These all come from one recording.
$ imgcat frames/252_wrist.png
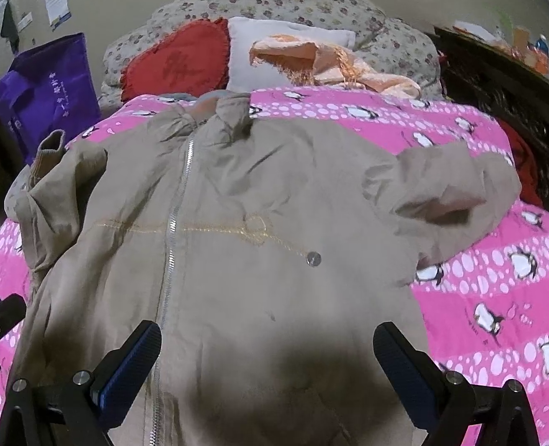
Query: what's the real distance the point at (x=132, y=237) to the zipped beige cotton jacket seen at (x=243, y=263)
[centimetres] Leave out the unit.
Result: 12.3
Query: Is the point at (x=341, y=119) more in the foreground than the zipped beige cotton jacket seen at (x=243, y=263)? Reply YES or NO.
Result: NO
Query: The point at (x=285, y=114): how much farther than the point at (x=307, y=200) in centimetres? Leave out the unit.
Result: 12.4
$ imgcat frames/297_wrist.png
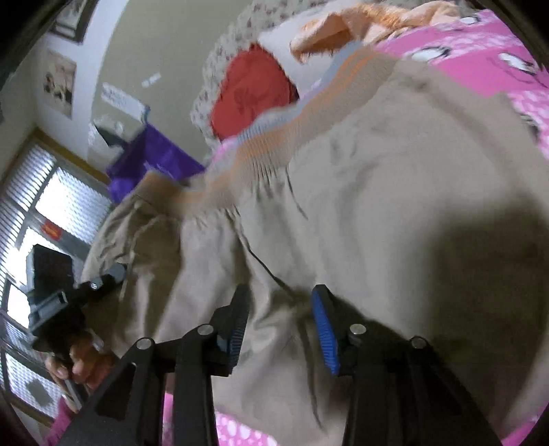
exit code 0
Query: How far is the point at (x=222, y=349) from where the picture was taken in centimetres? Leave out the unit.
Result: 7.2
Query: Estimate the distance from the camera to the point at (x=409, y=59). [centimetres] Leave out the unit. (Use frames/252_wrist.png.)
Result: 71.2
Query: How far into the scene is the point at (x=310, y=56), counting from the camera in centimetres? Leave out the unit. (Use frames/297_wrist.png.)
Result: 41.5
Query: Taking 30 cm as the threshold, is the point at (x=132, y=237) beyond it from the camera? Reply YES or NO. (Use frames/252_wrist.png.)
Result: NO
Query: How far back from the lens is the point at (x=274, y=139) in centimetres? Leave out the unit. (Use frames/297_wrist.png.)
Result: 16.9
